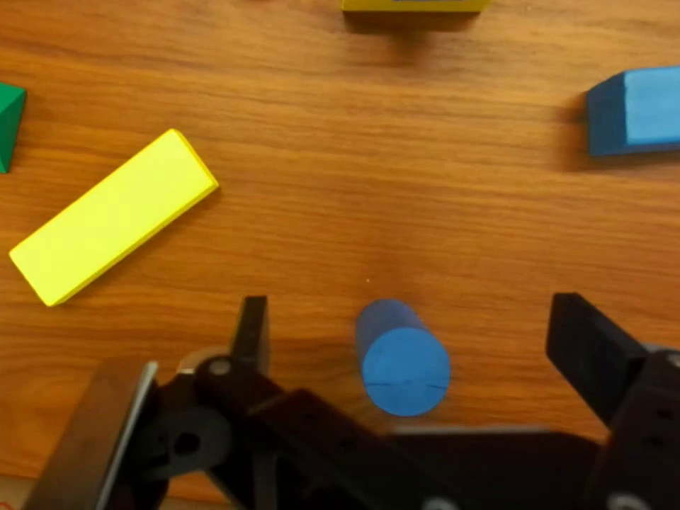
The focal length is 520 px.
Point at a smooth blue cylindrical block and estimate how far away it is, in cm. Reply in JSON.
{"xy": [403, 356], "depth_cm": 19.3}
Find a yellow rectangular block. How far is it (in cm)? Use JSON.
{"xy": [163, 181], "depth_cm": 22.6}
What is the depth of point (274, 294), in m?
0.244
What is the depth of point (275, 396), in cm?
10.5
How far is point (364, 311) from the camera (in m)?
0.240
